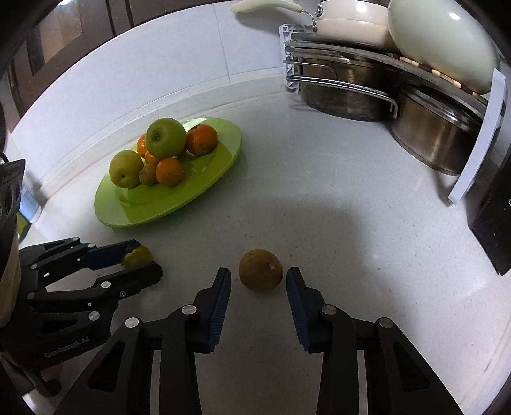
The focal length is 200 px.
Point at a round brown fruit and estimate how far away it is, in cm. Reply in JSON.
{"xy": [261, 273], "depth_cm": 11.4}
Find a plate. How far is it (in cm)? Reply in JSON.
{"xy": [118, 208], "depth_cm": 18.9}
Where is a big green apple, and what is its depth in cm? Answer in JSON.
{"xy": [165, 136], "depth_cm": 18.1}
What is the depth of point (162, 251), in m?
0.160
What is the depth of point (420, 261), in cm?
12.1
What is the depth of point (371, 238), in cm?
14.3
